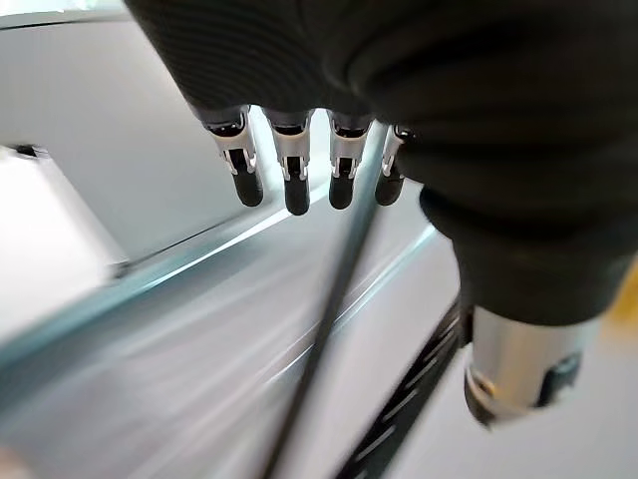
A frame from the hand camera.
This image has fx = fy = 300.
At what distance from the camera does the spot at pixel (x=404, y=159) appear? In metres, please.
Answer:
approx. 0.065 metres
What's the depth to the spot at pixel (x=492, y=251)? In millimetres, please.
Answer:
approx. 52 millimetres
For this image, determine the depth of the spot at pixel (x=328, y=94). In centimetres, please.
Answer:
approx. 7.4 centimetres
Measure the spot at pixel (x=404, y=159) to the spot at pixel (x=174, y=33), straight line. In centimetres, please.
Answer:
approx. 5.5 centimetres
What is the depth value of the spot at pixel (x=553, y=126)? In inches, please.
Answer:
approx. 1.5 inches
